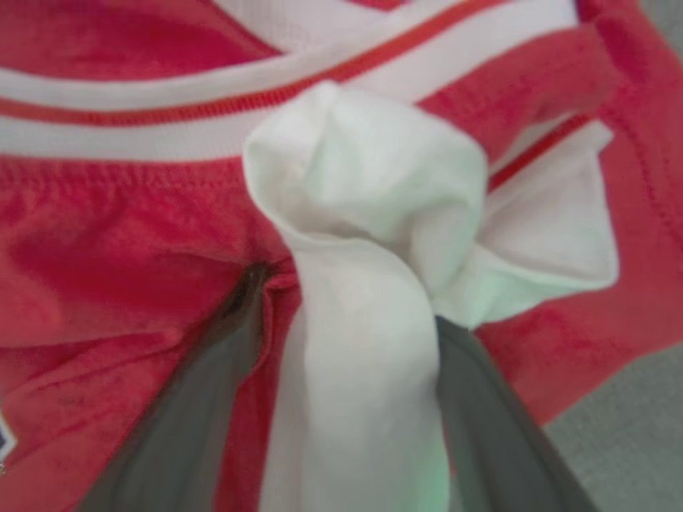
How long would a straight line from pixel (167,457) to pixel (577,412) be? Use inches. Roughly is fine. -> 5 inches
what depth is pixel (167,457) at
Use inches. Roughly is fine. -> 2 inches
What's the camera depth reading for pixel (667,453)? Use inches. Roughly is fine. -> 5 inches
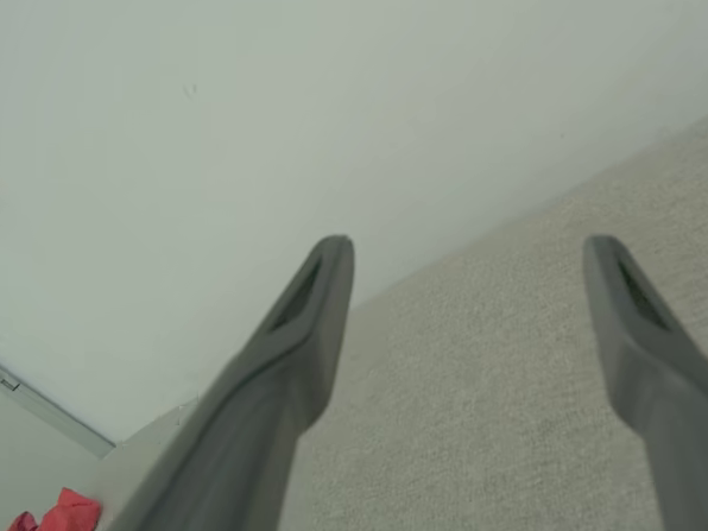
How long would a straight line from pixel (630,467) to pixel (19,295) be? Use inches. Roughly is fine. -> 38 inches
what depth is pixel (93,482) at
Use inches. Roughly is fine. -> 28 inches
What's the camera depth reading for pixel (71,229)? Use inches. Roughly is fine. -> 34 inches
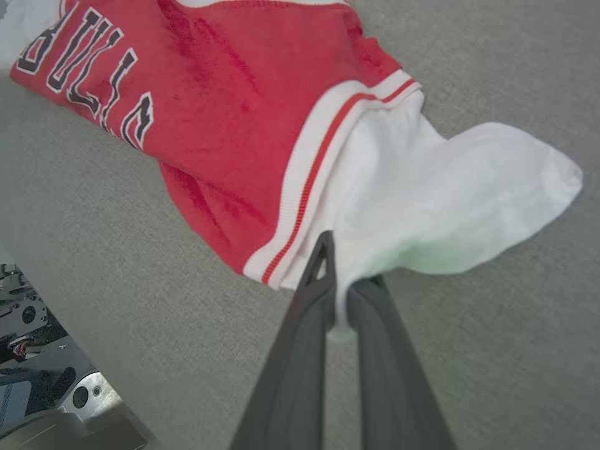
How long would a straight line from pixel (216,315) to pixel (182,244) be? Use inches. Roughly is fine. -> 2 inches
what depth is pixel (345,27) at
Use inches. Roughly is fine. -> 7 inches
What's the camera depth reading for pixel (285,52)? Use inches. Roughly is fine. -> 7 inches
